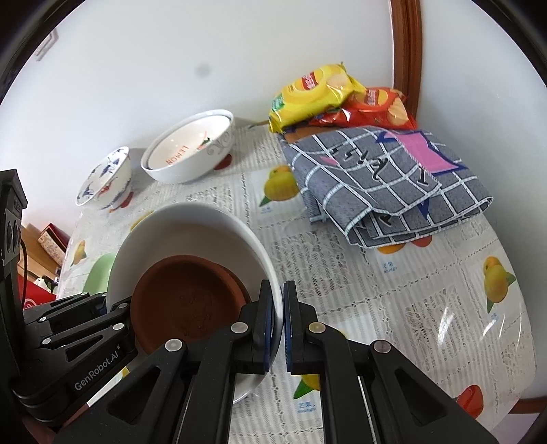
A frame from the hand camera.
| pixel (231, 168) observed depth | 0.350 meters |
| camera range to pixel (267, 265) | 0.102 meters |
| distance pixel (200, 177) to pixel (167, 321) | 0.296 meters |
| lens-to-pixel (167, 321) distance | 0.108 meters |
| pixel (200, 177) z-depth | 0.351 meters |
| straight-line distance pixel (267, 265) to pixel (230, 168) | 0.290 meters |
